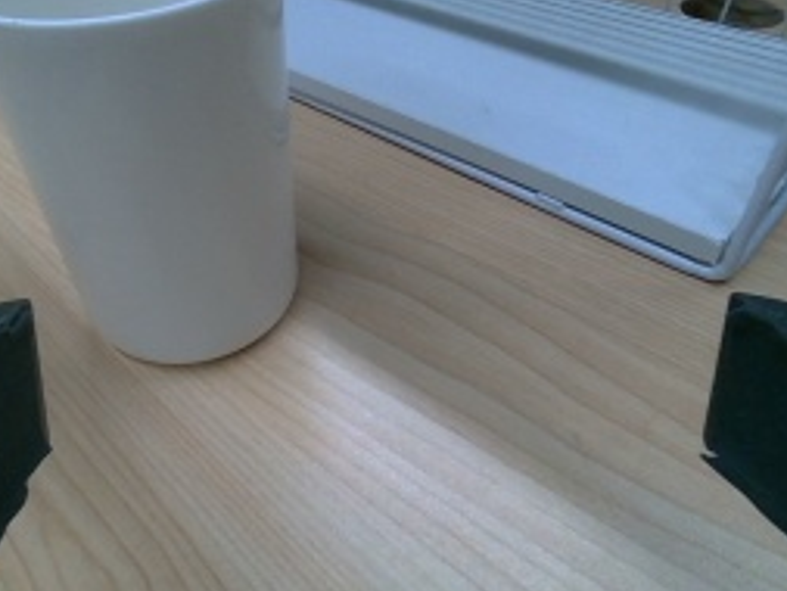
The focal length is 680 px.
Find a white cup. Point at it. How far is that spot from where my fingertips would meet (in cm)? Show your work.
Where the fingertips would meet: at (365, 319), depth ~ 11.2 cm
White cup: at (107, 35), depth ~ 12.4 cm
Ahead = object depth - fingertip depth = 12.4 - 11.2 = 1.2 cm
Right of the fingertips ~ -4.7 cm
Down from the fingertips ~ -5.1 cm
Straight-line distance = sqrt(ahead**2 + right**2 + down**2) = sqrt(1.2**2 + (-4.7)**2 + (-5.1)**2) = 7.0 cm
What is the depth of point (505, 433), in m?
0.172
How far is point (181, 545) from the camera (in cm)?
15.5
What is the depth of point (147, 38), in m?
0.126
